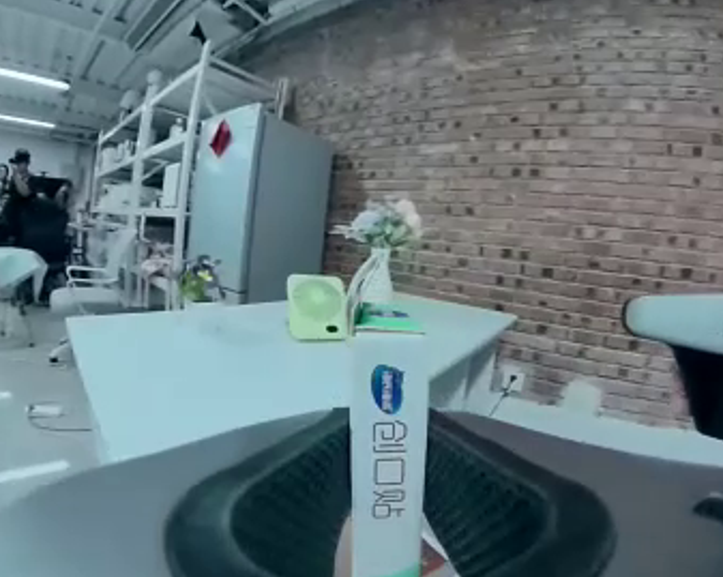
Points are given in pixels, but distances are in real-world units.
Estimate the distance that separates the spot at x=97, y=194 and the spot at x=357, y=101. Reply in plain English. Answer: About 3.31 meters, straight-line.
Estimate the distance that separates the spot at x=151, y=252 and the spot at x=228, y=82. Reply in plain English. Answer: About 1.24 meters, straight-line.
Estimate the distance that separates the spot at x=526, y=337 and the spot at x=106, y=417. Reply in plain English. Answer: About 1.37 meters, straight-line.
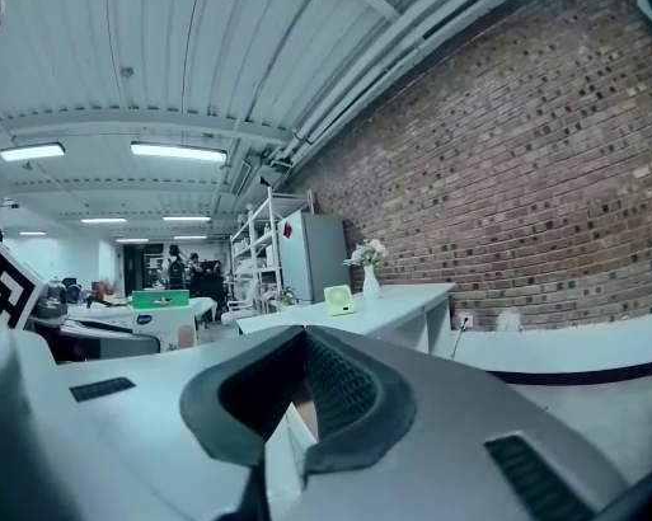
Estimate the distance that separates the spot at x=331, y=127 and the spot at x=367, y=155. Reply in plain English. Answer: About 0.58 meters, straight-line.
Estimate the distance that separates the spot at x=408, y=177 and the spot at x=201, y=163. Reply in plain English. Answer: About 3.14 meters, straight-line.
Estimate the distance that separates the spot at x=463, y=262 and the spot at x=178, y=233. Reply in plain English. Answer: About 4.89 meters, straight-line.
